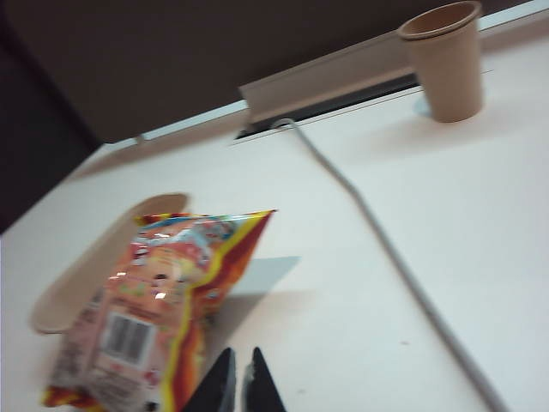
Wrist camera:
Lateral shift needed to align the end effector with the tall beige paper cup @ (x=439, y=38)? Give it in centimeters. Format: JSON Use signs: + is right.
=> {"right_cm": 14.9}
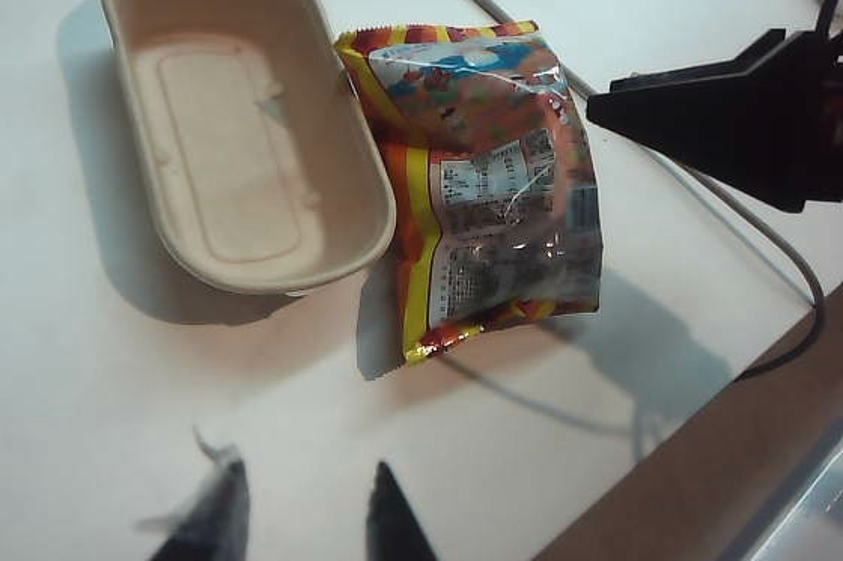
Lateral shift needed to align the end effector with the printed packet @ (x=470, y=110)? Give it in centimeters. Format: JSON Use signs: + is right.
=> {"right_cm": 5.5}
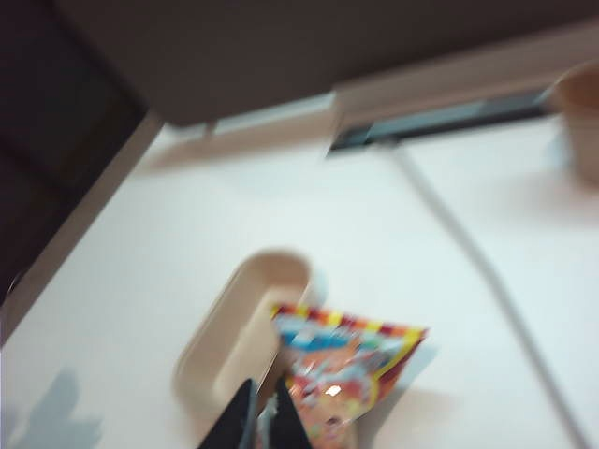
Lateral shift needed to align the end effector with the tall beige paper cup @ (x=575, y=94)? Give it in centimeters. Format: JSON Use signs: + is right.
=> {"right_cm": 24.8}
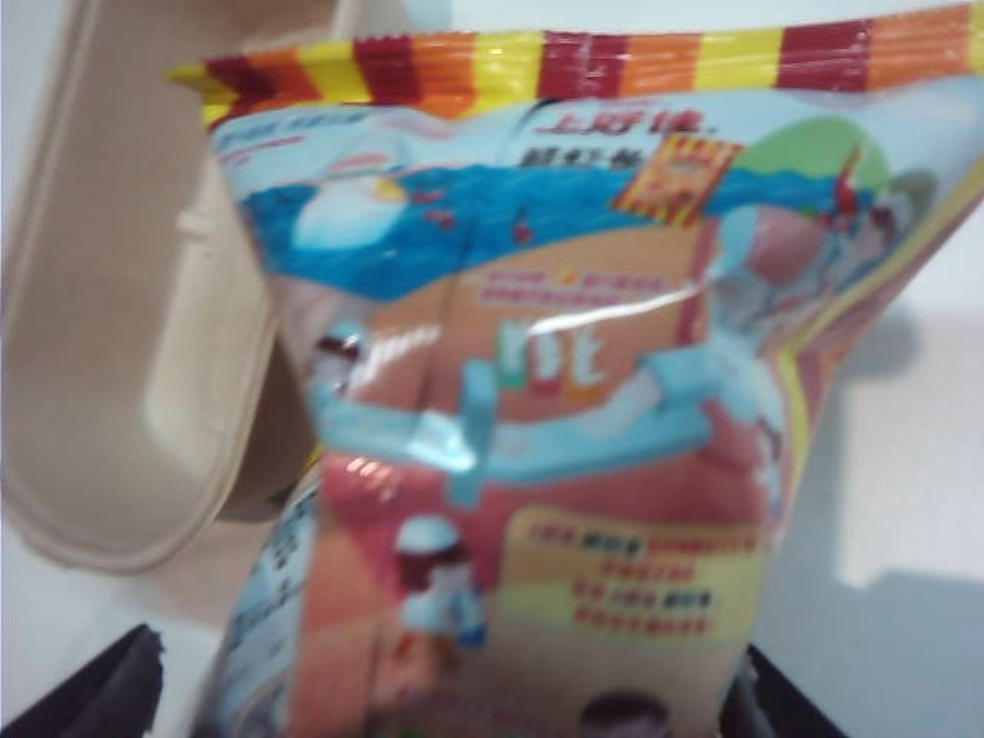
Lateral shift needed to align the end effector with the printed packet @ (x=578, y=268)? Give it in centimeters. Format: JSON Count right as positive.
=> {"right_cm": 1.7}
